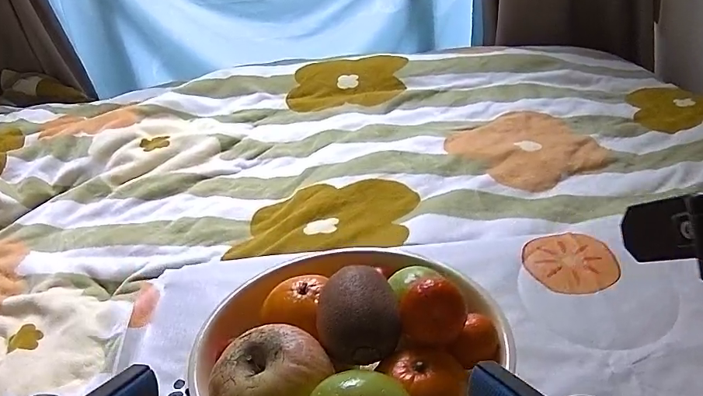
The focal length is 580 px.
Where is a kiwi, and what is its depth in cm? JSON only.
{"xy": [358, 313], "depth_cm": 32.1}
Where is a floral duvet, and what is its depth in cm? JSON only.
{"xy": [168, 169], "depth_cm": 105.1}
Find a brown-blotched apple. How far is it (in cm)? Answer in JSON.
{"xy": [269, 383], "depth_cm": 29.0}
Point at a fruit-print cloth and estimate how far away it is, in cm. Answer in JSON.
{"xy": [673, 348], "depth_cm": 34.7}
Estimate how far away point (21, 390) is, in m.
0.623
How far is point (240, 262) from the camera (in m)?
0.500
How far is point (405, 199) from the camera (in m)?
0.858
